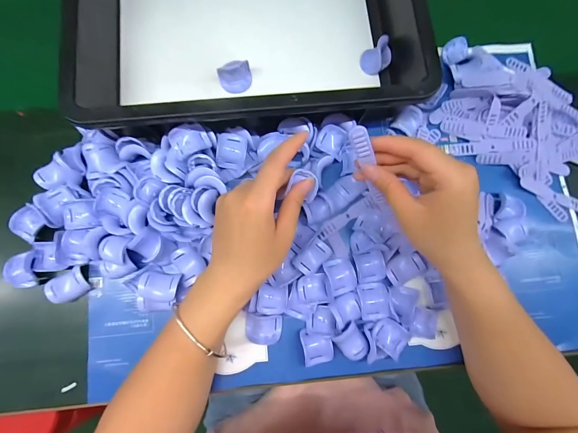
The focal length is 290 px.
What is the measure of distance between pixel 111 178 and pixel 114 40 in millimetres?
180

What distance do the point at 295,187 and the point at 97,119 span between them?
183mm

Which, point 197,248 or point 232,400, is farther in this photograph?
point 232,400

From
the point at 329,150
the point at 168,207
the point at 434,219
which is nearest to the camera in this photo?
the point at 434,219

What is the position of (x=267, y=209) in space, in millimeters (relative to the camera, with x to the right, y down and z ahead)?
(-17, -6, 228)

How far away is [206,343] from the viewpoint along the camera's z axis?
245 mm

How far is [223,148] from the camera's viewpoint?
317 millimetres

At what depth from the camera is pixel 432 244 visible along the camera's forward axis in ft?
0.76

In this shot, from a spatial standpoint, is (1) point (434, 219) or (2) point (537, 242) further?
(2) point (537, 242)

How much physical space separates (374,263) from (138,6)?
42.4 centimetres

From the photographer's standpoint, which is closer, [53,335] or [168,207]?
[168,207]

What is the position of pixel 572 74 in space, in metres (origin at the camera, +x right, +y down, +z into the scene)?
(1.029, -0.515, 1.061)

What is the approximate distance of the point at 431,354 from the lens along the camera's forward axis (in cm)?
31.2

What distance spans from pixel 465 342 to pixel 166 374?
288mm

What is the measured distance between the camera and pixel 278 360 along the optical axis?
0.31 metres

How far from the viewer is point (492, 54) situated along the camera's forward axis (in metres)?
0.37

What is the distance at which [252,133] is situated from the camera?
13.38 inches

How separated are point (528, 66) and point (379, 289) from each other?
1.120 feet

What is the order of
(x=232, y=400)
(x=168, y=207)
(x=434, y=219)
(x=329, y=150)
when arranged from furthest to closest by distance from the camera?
(x=232, y=400) → (x=329, y=150) → (x=168, y=207) → (x=434, y=219)

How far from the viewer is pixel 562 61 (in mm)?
1067

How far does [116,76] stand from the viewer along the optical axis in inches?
13.55

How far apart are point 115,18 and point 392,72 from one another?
0.34 m

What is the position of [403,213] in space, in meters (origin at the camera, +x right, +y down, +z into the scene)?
(0.094, -0.003, 0.239)
